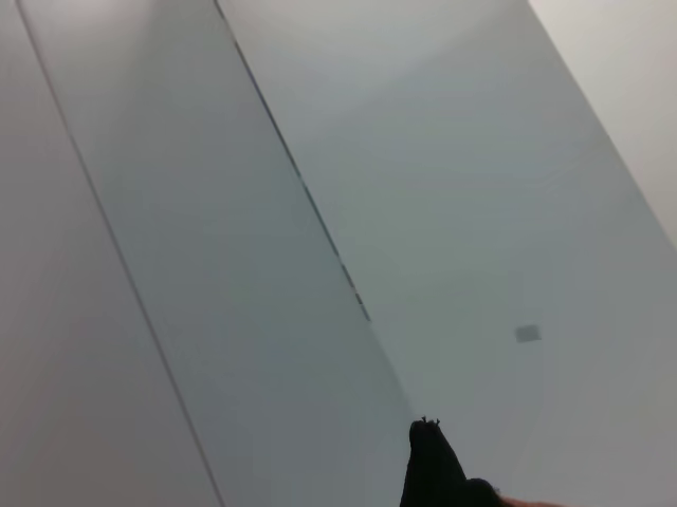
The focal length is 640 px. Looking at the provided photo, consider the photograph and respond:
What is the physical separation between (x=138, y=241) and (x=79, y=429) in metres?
0.22

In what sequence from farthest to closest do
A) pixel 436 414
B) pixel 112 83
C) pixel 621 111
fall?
pixel 621 111
pixel 436 414
pixel 112 83

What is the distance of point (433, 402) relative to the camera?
3.100 feet

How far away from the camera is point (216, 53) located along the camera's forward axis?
100.1cm

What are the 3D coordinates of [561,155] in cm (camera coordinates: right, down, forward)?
(31.0, -13.7, 87.6)

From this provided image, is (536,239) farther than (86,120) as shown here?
Yes

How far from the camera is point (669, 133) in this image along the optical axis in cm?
110.3

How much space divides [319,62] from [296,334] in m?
0.45

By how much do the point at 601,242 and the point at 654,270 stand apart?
72 millimetres

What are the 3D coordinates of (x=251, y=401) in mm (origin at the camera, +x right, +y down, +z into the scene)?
(-89, 161, 713)

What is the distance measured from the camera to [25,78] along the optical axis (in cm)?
67.3

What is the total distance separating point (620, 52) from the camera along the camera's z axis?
1141 mm

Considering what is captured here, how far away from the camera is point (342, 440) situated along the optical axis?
807mm

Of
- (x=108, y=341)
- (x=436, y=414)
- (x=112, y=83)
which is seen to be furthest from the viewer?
(x=436, y=414)

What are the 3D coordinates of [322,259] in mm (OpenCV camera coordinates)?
(-14, 4, 967)

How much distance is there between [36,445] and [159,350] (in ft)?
0.52

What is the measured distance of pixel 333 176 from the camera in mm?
1011

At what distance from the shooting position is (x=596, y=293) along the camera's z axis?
85.6cm

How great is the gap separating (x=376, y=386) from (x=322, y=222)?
0.27 metres

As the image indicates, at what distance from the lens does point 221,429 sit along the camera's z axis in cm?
66.2

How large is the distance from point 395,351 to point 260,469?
1.132 feet

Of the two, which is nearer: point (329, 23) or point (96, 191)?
point (96, 191)

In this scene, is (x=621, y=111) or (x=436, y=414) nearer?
(x=436, y=414)
